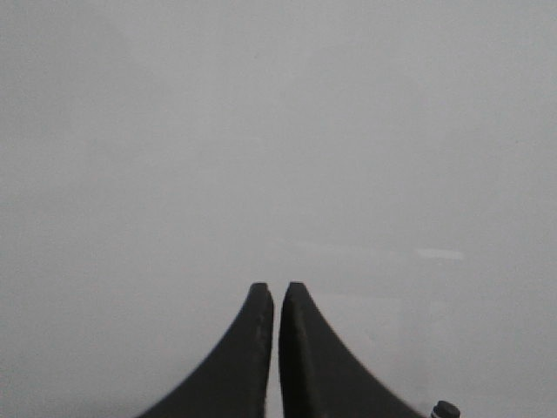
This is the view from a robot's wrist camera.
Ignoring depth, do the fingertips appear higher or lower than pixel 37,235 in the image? Lower.
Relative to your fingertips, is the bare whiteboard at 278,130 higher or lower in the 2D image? Higher.
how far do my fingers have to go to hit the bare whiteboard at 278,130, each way 0.1 inches right, 0.7 inches up and 5.9 inches forward.
